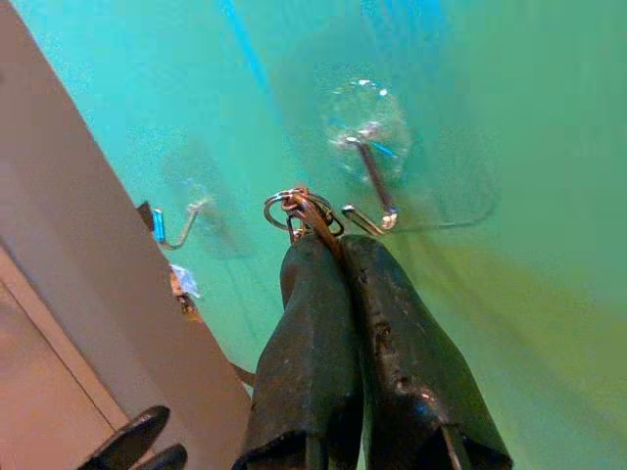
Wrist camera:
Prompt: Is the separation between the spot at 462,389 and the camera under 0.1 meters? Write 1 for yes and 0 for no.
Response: 1

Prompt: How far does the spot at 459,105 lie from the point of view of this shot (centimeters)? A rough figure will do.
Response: 8 centimeters

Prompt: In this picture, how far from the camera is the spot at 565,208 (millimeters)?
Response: 81 millimeters

